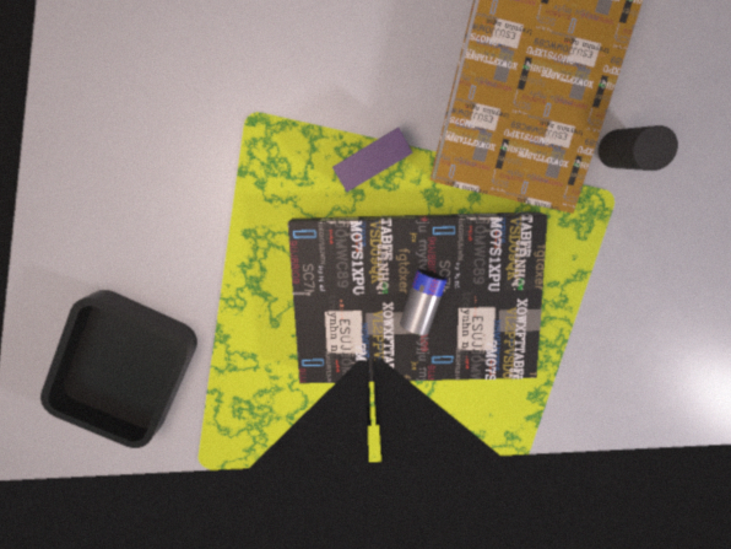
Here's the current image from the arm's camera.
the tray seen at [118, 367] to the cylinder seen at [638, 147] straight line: 490 millimetres
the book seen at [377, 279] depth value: 417 millimetres
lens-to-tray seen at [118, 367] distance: 466 millimetres
